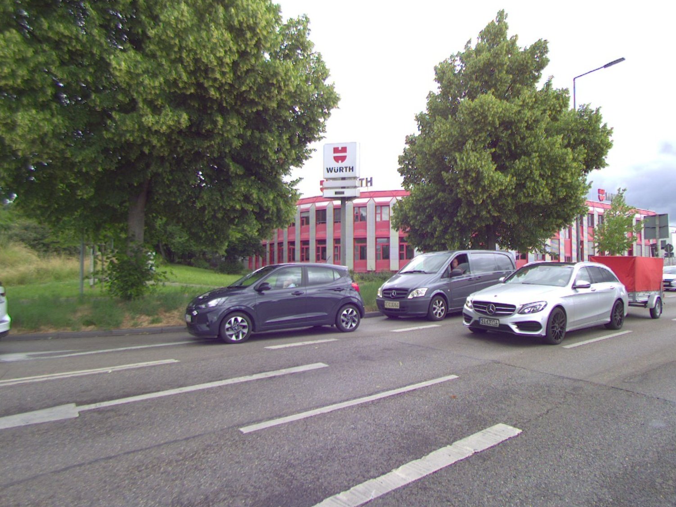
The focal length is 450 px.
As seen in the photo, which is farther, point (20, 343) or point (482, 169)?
point (482, 169)

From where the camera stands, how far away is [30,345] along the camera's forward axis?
344 inches

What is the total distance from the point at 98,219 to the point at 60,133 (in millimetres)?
4126

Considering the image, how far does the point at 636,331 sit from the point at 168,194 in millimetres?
11443

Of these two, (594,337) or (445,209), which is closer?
(594,337)

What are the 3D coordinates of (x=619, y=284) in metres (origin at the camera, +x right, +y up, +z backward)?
(6.28, -0.66, -9.65)

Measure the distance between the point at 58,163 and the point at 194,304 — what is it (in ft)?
15.8

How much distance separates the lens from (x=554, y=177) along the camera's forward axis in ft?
56.6

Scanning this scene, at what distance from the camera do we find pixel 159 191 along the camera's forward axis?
1147cm

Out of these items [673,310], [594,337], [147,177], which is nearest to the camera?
[594,337]

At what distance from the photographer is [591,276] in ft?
29.8

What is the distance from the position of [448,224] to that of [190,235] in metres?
10.2

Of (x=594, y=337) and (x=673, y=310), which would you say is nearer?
(x=594, y=337)

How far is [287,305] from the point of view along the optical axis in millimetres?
8883

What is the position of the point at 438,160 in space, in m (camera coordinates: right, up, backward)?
(4.32, 3.85, -19.03)

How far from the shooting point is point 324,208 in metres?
42.9

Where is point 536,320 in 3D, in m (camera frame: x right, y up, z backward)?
(3.48, -1.12, -7.65)

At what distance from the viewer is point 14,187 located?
11.3m

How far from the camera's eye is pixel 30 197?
37.9 feet

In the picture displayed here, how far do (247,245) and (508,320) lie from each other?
128 feet

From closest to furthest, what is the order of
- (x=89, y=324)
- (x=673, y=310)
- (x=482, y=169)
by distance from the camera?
(x=89, y=324)
(x=673, y=310)
(x=482, y=169)

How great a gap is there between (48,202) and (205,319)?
6.48 metres

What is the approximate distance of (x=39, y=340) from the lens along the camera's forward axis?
9.38 m
